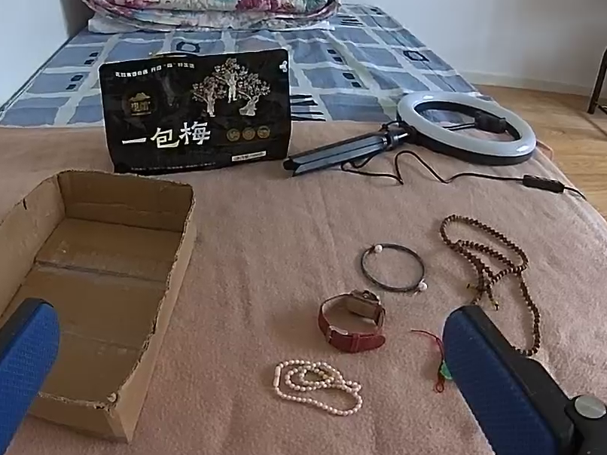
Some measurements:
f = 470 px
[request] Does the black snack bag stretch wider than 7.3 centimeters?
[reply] Yes.
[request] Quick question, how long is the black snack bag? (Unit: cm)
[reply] 23.4 centimeters.
